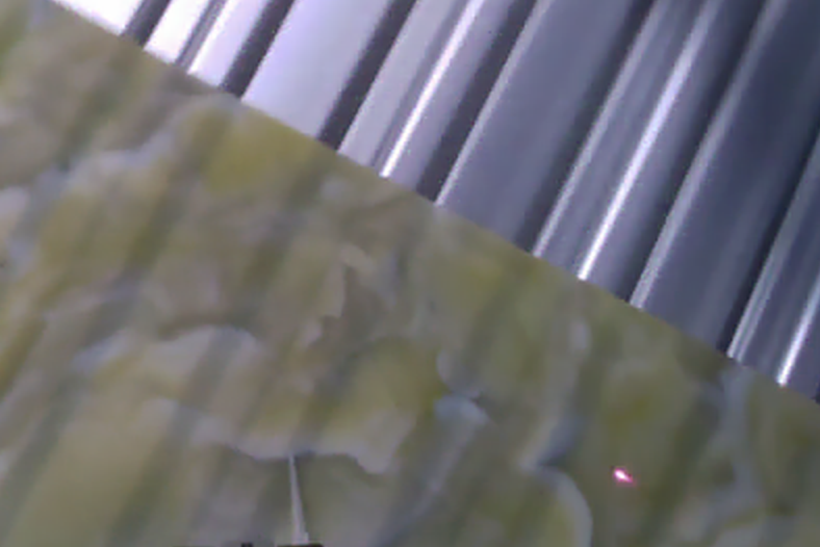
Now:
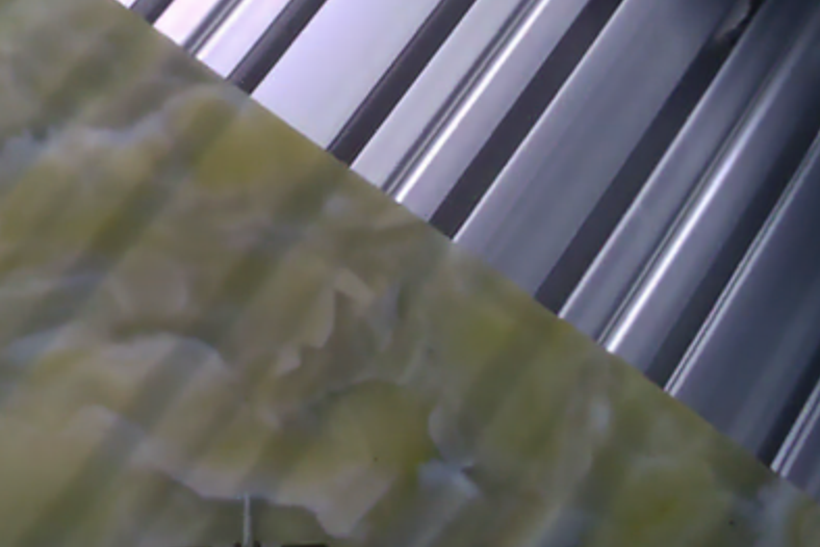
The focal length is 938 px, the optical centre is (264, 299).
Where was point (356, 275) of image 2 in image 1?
[358, 248]
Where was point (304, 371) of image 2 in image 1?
[327, 339]
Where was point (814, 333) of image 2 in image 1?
[755, 233]
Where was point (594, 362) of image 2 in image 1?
[569, 290]
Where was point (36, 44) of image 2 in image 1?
[43, 85]
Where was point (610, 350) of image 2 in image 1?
[582, 277]
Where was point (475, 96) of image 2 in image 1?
[438, 67]
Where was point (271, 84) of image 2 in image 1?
[257, 86]
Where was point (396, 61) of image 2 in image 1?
[364, 46]
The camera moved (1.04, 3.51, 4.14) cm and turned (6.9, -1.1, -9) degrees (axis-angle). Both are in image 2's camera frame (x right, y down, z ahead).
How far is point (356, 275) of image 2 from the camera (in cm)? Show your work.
Same point in image 1: (358, 248)
Lens distortion: small
Without the rotation = (358, 248) rotated by (-6.9, 1.1, 9) degrees = (374, 377)
Parallax in y = 377 - 275 = 102 px
Pixels from centre = 377 - 299 = 78 px
Depth = (focal length * move down - pixels from centre * move ahead) / parallax = (938 * 3.51 - 78 * 4.14) / 102 = (3292.38 - 322.92) / 102 = 2969.46 / 102 = 29.1 cm
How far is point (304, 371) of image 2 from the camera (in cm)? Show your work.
Same point in image 1: (327, 339)
Lens distortion: small
Without the rotation = (327, 339) rotated by (-6.9, 1.1, 9) degrees = (330, 464)
Parallax in y = 464 - 371 = 93 px
Pixels from centre = 464 - 299 = 165 px
Depth = (focal length * move down - pixels from centre * move ahead) / parallax = (938 * 3.51 - 165 * 4.14) / 93 = (3292.38 - 683.1) / 93 = 2609.28 / 93 = 28.1 cm
